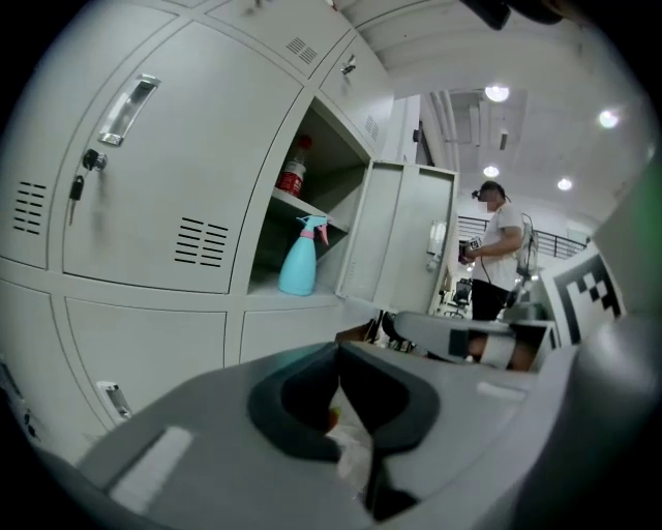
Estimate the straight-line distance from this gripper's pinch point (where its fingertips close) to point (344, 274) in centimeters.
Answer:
31.2

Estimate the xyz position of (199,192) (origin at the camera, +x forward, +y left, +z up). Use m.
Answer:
(0.158, 0.178, 0.098)

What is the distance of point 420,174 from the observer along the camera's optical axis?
1.224ft

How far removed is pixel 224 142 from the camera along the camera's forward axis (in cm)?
16.0

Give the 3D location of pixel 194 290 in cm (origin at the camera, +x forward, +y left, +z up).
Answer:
(18.0, 19.9, -3.6)

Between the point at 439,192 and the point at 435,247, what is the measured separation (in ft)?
0.525

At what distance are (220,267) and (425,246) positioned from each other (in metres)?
0.436

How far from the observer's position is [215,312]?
206 millimetres

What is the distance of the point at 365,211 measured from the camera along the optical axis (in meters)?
0.420

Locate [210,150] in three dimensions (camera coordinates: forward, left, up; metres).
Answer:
(0.151, 0.167, 0.157)

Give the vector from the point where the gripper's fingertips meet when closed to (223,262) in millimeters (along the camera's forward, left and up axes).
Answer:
(96, 171, 58)

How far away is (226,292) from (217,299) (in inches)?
0.68

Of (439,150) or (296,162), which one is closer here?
(296,162)

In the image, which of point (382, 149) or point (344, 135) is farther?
point (382, 149)

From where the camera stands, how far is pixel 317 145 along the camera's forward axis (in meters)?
0.415

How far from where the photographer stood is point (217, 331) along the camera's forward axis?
0.695 ft

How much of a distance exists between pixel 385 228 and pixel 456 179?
250mm

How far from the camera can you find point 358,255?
41.9cm

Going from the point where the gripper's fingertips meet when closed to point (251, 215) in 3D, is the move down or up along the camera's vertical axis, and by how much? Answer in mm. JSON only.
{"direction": "up", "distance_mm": 131}

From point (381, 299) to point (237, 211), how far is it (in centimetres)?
35.9

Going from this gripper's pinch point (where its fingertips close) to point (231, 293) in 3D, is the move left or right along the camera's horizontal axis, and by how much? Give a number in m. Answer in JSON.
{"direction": "left", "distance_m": 0.172}

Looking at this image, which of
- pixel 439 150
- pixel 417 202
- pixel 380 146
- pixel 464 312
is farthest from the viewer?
pixel 464 312

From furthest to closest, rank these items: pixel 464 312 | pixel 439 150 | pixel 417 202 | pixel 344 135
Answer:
1. pixel 464 312
2. pixel 439 150
3. pixel 417 202
4. pixel 344 135

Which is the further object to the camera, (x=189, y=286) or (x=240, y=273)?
(x=240, y=273)

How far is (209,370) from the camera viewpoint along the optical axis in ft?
0.670

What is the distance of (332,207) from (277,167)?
0.337 metres

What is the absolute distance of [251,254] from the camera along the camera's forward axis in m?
0.235
